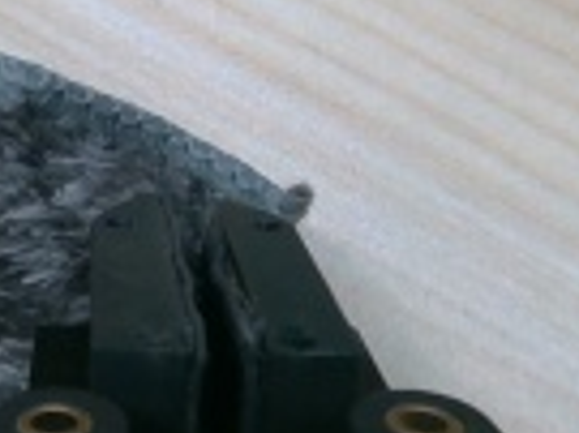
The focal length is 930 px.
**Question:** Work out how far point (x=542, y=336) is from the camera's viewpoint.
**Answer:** 14cm

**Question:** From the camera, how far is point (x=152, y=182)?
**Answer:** 12cm

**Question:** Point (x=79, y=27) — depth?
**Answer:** 15cm

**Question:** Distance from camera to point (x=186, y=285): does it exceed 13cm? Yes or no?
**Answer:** no

